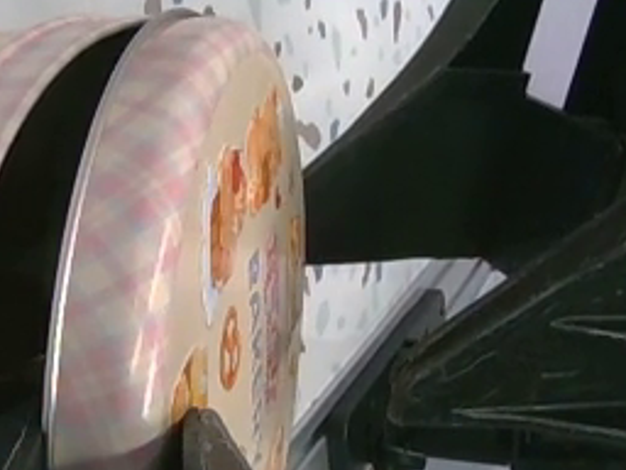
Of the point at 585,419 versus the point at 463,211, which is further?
the point at 463,211

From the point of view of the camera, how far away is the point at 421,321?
1.994 ft

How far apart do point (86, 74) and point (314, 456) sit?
325 mm

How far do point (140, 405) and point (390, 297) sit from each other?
1.475 feet

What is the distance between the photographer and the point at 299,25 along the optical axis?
0.429 m

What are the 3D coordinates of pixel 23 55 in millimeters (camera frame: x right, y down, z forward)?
(-47, -30, 152)

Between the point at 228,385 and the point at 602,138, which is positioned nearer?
the point at 228,385

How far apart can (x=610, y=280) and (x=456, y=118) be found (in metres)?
0.085

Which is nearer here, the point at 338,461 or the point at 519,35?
the point at 519,35

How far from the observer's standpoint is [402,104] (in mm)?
265

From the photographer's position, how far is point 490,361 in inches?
7.88

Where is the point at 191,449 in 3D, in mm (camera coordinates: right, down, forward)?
(-15, 27, 117)

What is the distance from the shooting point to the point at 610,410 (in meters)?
0.218

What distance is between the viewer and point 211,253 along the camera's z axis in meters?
0.151

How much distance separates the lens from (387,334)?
1.873 ft

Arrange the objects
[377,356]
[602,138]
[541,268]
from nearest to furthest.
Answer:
[541,268], [602,138], [377,356]

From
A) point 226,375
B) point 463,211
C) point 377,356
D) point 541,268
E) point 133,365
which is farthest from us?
point 377,356

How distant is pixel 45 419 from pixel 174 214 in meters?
0.033

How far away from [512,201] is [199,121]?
0.540 ft

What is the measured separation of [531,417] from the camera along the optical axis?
0.687ft

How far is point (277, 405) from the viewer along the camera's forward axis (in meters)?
0.207

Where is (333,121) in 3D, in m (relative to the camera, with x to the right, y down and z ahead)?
(0.009, -0.055, 0.476)

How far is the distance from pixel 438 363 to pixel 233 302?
0.166 feet
